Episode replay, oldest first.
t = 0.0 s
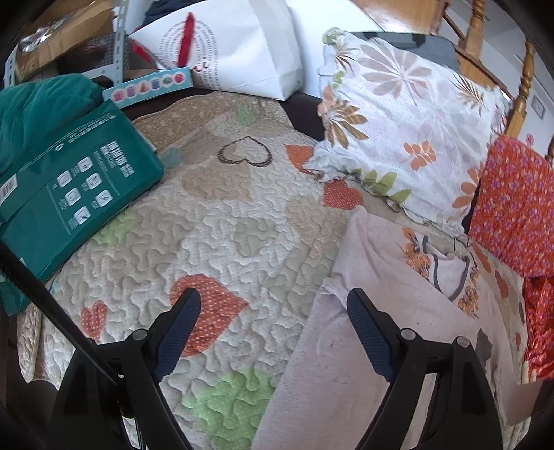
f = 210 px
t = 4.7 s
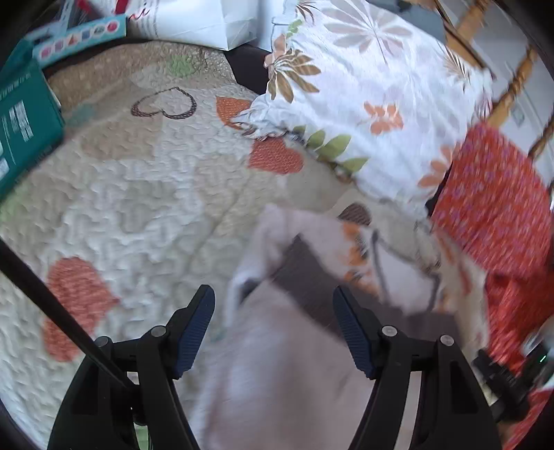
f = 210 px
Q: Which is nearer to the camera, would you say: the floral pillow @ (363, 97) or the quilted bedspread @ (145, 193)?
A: quilted bedspread
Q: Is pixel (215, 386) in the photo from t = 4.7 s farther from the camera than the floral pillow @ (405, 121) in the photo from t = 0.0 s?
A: nope
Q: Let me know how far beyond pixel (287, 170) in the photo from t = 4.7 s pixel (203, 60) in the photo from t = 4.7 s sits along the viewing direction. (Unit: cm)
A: 6.7
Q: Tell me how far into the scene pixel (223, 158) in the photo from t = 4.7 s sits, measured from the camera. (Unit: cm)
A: 26.2
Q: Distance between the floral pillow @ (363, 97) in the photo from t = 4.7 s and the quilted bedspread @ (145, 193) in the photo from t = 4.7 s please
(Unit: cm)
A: 34.8
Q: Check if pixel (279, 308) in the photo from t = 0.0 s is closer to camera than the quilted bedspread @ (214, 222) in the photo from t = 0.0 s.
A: yep
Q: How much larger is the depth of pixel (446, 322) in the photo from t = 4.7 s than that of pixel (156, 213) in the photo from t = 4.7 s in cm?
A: 6.5
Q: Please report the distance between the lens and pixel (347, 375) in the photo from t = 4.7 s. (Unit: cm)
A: 16.6
